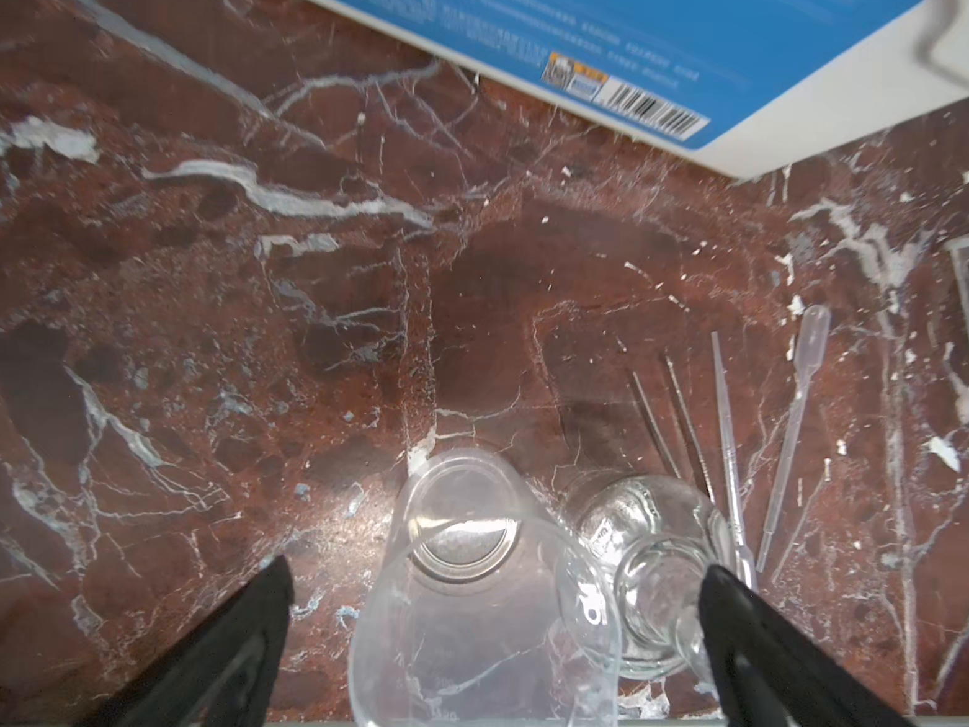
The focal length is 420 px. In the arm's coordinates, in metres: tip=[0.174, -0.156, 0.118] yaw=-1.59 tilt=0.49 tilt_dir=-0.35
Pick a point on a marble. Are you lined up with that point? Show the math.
Marble: pixel (269, 260)
Going straight down, the gripper lands at: (448, 462)
Gap right in the image ≈ -0.083 m
Gap up in the image ≈ 0.090 m
Image right, in the arm's axes = (cos(yaw), sin(yaw)) = (cos(-1.59), sin(-1.59)) = (-0.019, -1.000)
Image up, in the arm's axes = (-sin(yaw), cos(yaw)) = (1.000, -0.019)
Move = gap right * image right + gap up * image up = -0.083 * (-0.019, -1.000) + 0.090 * (1.000, -0.019) = (0.092, 0.081) m
New position = tip + move = (0.174, -0.156) + (0.092, 0.081) = (0.266, -0.075) m
Length of the move = sqrt(0.092^2 + 0.081^2) = 0.123 m
Lined up (within 0.02 m)? 0.123 >= 0.02, so no
